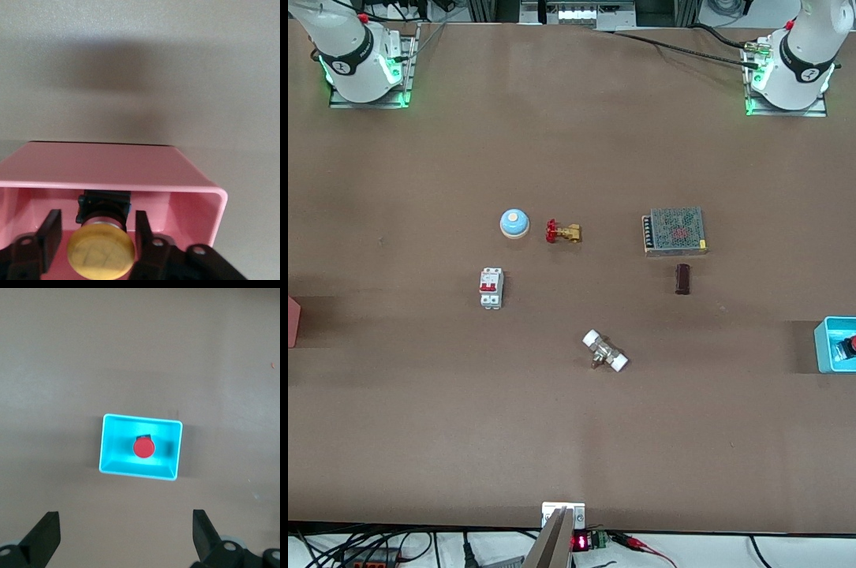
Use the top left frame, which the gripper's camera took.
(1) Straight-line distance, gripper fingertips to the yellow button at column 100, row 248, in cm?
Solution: 3.9
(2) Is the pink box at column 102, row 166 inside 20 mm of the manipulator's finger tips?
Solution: no
